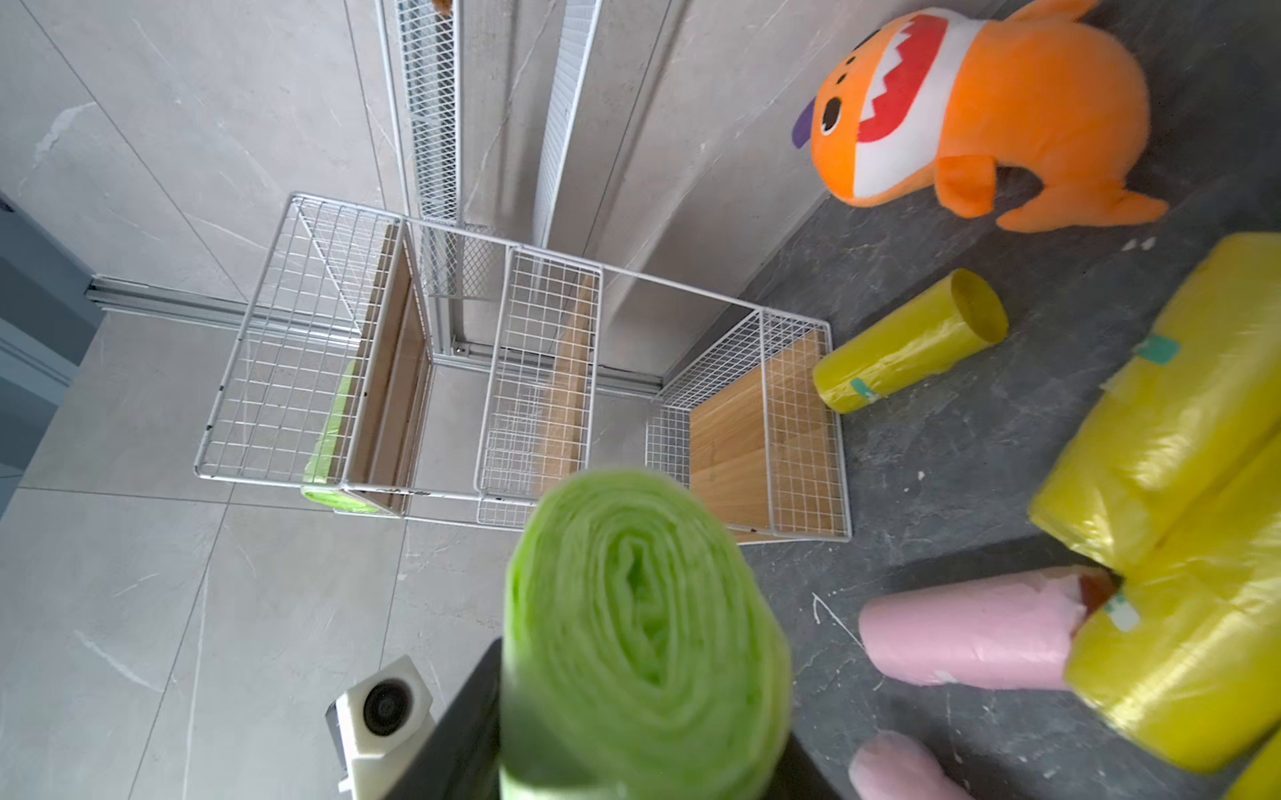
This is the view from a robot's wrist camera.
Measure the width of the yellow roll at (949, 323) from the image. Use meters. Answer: 0.049 m.
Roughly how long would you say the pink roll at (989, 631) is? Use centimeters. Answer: 12.3 cm.
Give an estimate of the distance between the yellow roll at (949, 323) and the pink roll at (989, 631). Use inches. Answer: 6.7 in.
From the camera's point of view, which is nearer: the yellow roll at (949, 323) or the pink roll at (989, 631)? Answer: The pink roll.
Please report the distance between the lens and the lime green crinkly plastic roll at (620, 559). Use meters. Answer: 0.074 m.
